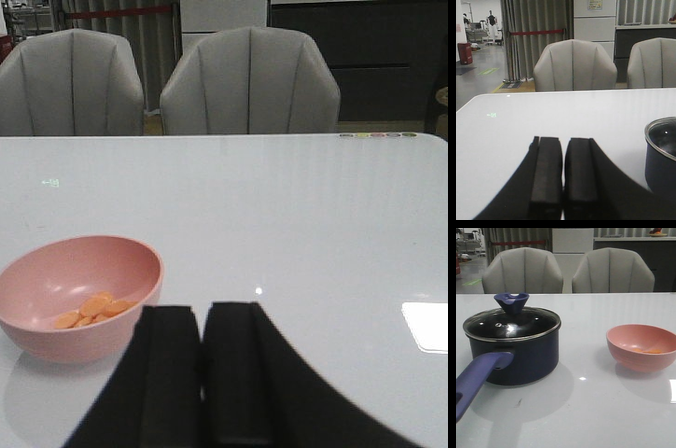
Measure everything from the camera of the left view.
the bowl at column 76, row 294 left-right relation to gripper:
left
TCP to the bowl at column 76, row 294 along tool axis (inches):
10.5
